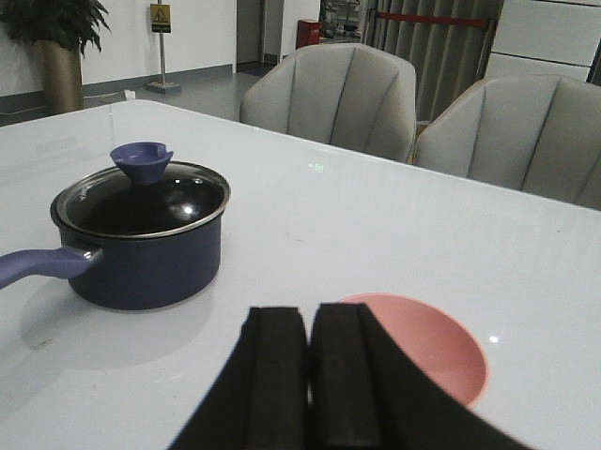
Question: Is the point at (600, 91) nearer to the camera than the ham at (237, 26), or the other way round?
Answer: not in view

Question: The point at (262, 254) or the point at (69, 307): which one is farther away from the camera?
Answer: point at (262, 254)

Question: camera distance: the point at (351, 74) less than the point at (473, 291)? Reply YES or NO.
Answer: NO

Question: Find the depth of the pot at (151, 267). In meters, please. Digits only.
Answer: 0.424

